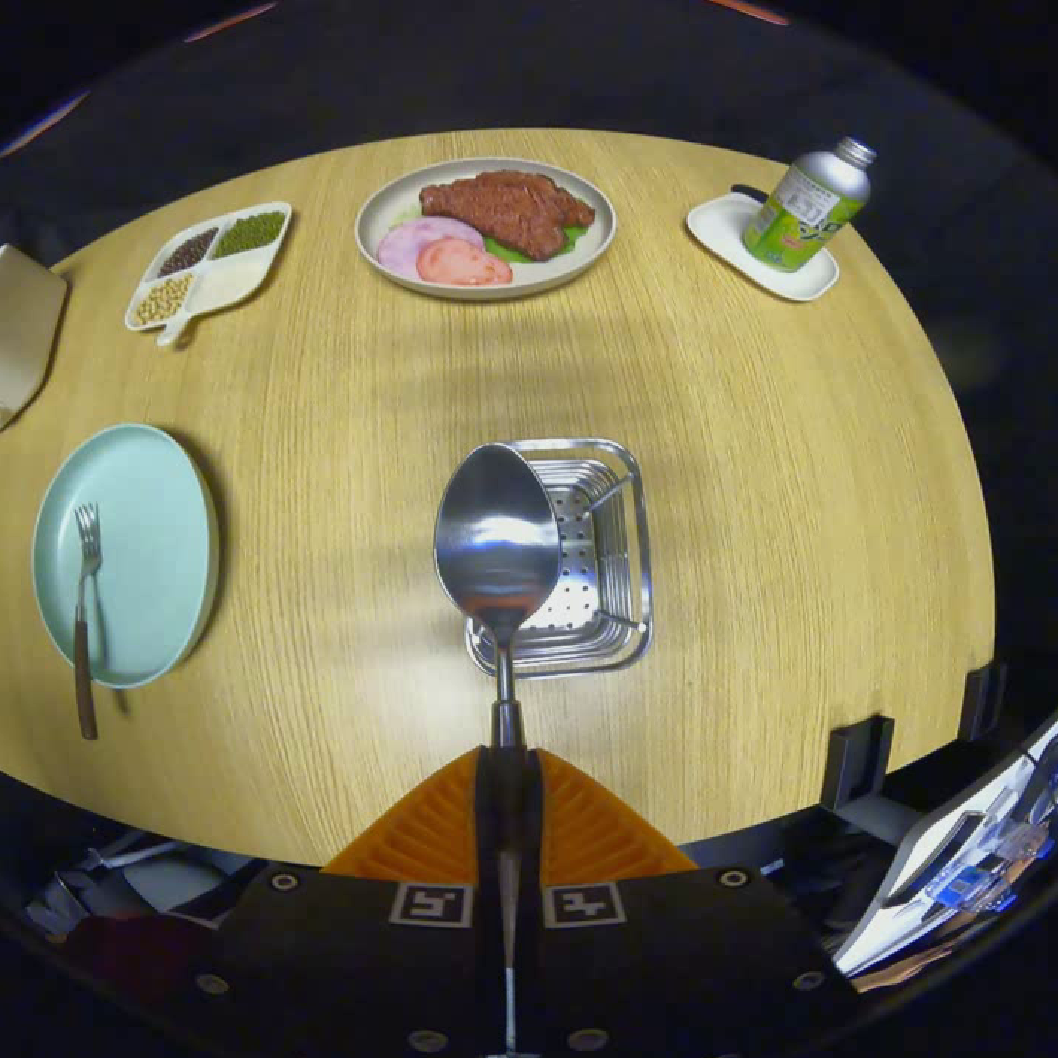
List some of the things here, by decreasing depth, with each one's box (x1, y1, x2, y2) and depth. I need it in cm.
white divided dish: [686, 192, 840, 303], 31.6 cm
white divided dish: [355, 157, 616, 300], 30.7 cm
white divided dish: [124, 201, 292, 348], 29.9 cm
tomato slice: [418, 237, 513, 285], 29.4 cm
cooked meat steak: [421, 170, 595, 261], 28.6 cm
metal wire basket: [466, 437, 652, 677], 28.5 cm
light blue plate: [33, 424, 218, 689], 28.0 cm

